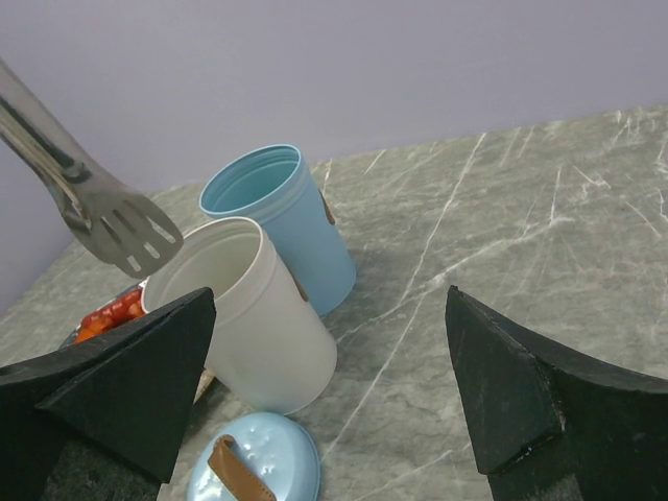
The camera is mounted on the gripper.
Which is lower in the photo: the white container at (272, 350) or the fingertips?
The white container at (272, 350).
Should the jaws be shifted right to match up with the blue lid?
No.
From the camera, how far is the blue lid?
About 0.322m.
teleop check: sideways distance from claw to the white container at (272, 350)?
Left: 0.050m.
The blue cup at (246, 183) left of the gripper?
Yes.
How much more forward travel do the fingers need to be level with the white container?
About 0.064m.
